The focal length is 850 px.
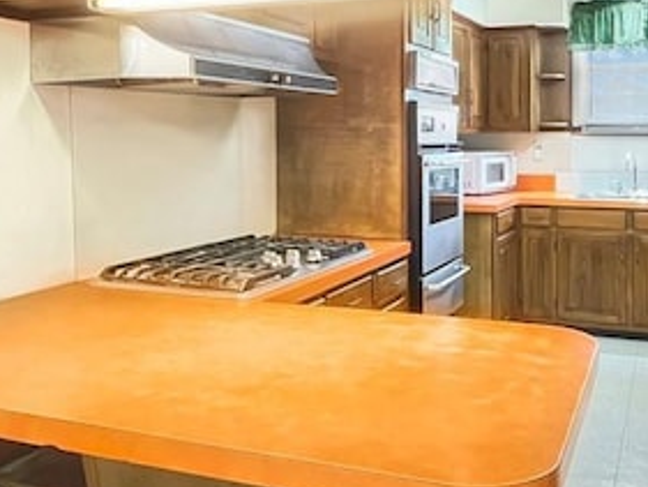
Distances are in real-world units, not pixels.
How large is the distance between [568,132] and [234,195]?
3.50m

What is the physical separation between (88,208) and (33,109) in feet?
1.20

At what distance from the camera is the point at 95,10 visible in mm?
2231

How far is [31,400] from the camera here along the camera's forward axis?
1.44 m

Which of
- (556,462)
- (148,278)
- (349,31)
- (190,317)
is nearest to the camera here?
(556,462)

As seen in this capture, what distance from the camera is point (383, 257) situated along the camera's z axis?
335cm

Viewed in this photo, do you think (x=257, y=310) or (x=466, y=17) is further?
(x=466, y=17)

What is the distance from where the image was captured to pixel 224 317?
2.08m

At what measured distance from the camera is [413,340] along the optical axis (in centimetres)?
176

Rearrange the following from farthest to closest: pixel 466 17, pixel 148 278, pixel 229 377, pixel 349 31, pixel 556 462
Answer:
pixel 466 17, pixel 349 31, pixel 148 278, pixel 229 377, pixel 556 462

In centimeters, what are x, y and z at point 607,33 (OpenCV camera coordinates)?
(201, -148, 594)

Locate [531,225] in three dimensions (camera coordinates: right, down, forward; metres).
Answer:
(1.43, -0.13, 5.75)

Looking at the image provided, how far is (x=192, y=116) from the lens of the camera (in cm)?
327

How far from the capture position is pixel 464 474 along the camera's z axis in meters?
1.05

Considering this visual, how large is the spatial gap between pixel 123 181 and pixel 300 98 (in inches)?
46.3

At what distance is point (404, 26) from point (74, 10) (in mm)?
1710

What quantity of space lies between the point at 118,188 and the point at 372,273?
3.27ft

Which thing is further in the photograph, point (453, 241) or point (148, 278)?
point (453, 241)

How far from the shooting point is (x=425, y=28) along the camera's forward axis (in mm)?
3913

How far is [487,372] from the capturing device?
4.90 feet

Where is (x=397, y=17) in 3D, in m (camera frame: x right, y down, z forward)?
(0.32, -0.96, 3.66)

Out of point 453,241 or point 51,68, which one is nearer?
point 51,68

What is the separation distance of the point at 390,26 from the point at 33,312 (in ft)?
6.91
